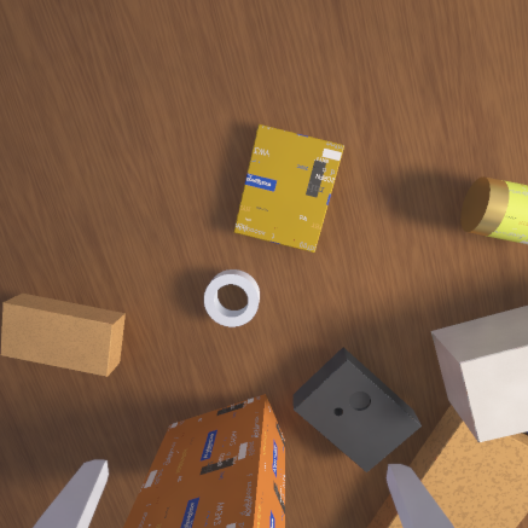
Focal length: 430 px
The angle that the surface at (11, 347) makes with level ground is 0°.
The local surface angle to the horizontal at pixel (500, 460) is 0°.
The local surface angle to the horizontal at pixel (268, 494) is 90°.
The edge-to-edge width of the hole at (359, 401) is 2.0 centimeters.
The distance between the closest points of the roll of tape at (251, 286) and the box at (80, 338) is 8.4 centimeters.
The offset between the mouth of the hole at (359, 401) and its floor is 0.4 centimeters.
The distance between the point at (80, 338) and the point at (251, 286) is 16.7 centimeters.
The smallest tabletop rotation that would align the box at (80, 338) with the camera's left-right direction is 11°.
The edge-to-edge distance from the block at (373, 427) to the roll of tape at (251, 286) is 8.8 centimeters.
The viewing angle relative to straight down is 13°.
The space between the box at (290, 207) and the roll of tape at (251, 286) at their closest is 3.6 centimeters.
